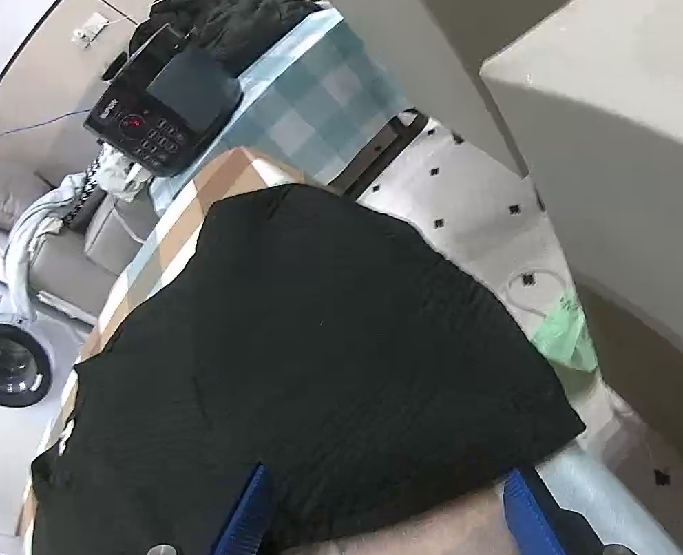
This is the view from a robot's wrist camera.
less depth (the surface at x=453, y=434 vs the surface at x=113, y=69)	surface at x=453, y=434
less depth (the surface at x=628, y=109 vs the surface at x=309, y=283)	surface at x=628, y=109
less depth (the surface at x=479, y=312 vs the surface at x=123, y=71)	surface at x=479, y=312
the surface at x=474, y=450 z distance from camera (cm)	12.3
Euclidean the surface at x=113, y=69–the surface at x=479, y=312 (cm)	99.9
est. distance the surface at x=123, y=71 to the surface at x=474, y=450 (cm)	89.6
